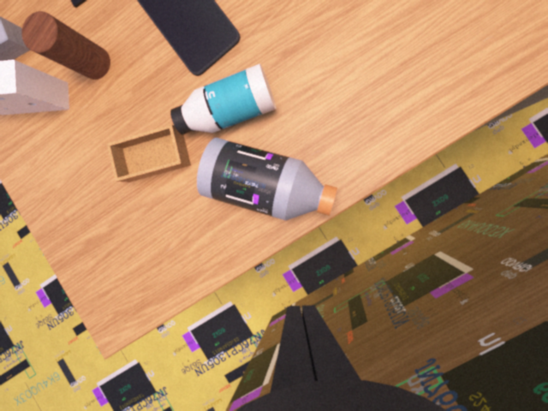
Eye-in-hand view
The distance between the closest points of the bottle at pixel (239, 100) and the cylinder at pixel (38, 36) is 4.3 in.
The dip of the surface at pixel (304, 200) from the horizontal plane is 39 degrees.
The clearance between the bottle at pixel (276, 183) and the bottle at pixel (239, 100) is 0.4 in.
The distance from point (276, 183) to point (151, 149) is 7.0 in.
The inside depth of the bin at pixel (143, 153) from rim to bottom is 1.0 in.
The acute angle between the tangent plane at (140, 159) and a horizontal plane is 0 degrees.
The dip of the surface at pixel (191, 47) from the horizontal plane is 0 degrees.
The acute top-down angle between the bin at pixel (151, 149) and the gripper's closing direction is 11 degrees.
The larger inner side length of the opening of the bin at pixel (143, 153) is 2.9 in.
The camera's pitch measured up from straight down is 10 degrees.
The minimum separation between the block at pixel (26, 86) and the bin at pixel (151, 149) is 3.4 in.
